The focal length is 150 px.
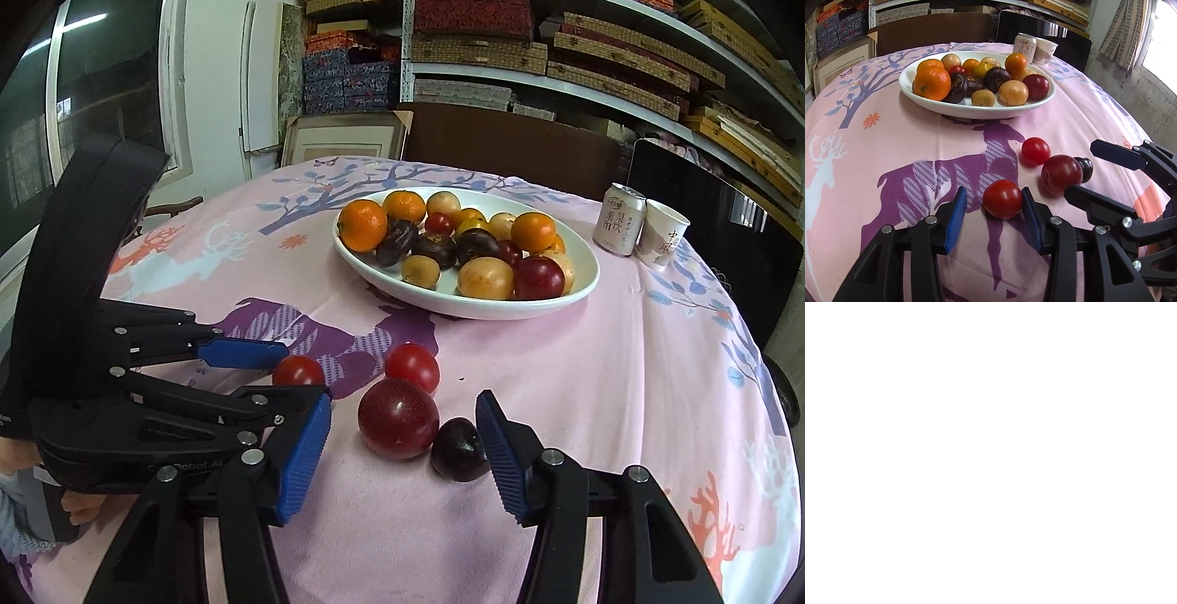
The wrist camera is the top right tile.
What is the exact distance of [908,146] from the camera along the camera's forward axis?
0.488 feet

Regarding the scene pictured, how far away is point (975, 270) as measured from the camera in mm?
86

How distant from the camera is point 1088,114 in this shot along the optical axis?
24.8 centimetres

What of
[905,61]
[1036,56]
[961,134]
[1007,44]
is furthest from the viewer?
[1007,44]

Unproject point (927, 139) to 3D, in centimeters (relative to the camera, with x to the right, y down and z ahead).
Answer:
(-7.0, -1.3, 15.9)

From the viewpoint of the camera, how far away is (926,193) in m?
0.12

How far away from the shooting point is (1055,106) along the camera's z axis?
246 millimetres

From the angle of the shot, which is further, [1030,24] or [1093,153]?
[1030,24]

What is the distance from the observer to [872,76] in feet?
0.83

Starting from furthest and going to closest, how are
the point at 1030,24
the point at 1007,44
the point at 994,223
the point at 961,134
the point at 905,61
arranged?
the point at 1030,24, the point at 1007,44, the point at 905,61, the point at 961,134, the point at 994,223

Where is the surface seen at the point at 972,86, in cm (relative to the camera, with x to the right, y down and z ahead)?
(-2.5, -8.7, 19.4)

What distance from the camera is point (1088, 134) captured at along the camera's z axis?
0.21 metres

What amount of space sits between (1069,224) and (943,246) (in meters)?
0.07

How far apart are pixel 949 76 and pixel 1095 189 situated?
0.703ft

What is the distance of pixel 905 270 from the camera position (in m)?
0.07

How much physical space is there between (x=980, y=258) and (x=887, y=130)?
0.17m

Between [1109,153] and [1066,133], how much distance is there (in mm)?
93

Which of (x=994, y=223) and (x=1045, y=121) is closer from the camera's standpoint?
(x=994, y=223)

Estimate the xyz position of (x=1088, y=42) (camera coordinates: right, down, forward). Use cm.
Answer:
(93.7, -105.7, 97.9)

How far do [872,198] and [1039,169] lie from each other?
0.555ft

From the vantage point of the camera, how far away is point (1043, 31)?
76.83 inches

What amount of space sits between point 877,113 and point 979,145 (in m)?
0.16

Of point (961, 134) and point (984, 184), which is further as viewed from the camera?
point (961, 134)
